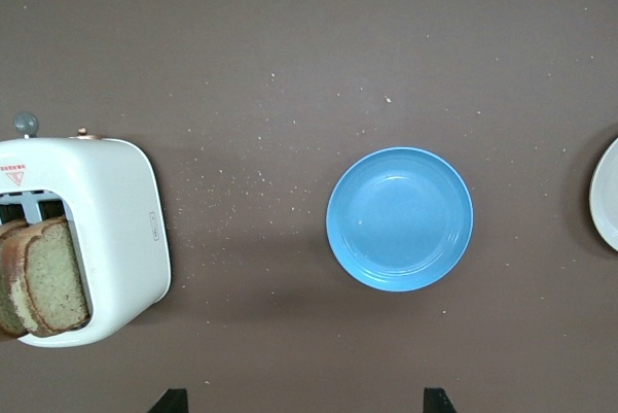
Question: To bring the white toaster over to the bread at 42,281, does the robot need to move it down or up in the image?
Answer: down

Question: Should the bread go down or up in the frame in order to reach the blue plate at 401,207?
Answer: up

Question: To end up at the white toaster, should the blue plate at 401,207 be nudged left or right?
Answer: left

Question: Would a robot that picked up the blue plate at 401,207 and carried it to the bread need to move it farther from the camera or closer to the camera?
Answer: closer

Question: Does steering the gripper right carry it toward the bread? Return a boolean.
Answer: false

